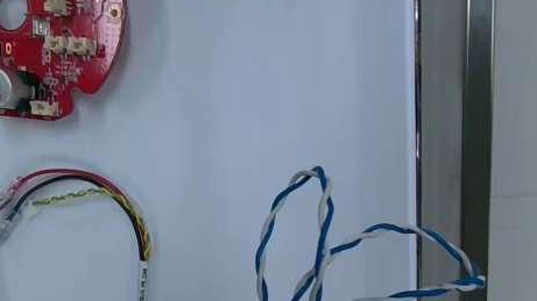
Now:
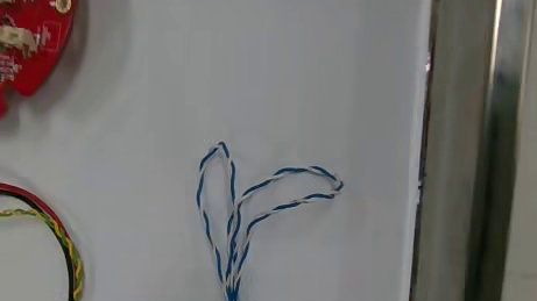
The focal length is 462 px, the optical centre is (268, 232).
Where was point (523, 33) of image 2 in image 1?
[489, 5]
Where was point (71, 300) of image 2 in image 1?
[142, 259]
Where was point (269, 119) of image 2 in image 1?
[290, 91]
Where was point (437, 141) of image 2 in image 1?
[427, 95]
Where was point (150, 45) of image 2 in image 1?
[185, 39]
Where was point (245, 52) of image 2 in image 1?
[265, 38]
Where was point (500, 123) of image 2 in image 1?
[477, 78]
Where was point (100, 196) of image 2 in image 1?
[156, 171]
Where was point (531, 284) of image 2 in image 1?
[510, 202]
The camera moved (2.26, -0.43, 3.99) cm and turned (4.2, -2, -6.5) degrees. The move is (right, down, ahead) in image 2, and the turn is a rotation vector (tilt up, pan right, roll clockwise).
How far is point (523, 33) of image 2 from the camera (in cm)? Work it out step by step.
Same point in image 1: (489, 5)
Lens distortion: small
With the camera's turn undone = (489, 5) rotated by (-4.2, 2, 6.5) degrees = (524, 69)
Disparity in y = 69 - 33 = 36 px
Pixels from centre = 69 - 232 = -163 px
Depth = (focal length * move down - pixels from centre * move ahead) / disparity = (462 * (-0.43) - (-163) * 3.99) / 36 = (-198.66 - (-650.37)) / 36 = 451.71 / 36 = 12.5 cm
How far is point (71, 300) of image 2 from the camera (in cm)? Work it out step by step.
Same point in image 1: (142, 259)
Lens distortion: small
With the camera's turn undone = (142, 259) rotated by (-4.2, 2, 6.5) degrees = (154, 279)
Disparity in x = 154 - 71 = 83 px
Pixels from centre = 154 - 268 = -114 px
Depth = (focal length * move right - pixels from centre * move ahead) / disparity = (462 * 2.26 - (-114) * 3.99) / 83 = (1044.12 - (-454.86)) / 83 = 1498.98 / 83 = 18.1 cm
